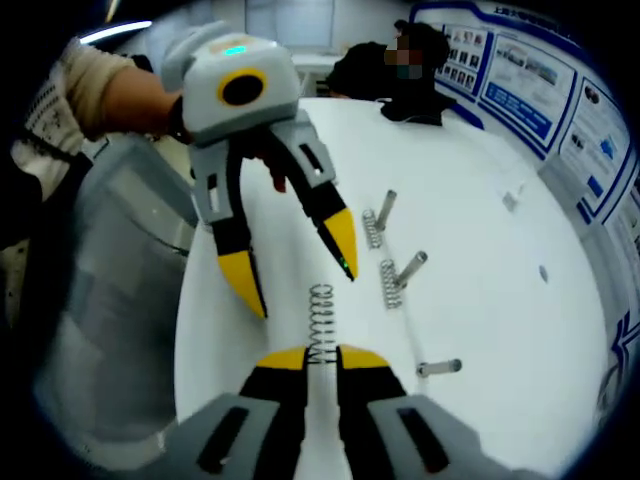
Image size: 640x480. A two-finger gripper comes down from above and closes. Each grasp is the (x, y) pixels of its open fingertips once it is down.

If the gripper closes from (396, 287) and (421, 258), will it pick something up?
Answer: Yes

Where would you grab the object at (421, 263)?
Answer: [[407, 258], [413, 286]]

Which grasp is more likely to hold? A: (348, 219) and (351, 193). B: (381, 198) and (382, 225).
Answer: B

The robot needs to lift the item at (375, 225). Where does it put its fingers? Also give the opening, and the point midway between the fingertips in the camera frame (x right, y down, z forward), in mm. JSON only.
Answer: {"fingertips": [[371, 195], [387, 230]], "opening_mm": 56, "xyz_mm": [66, -41, 239]}

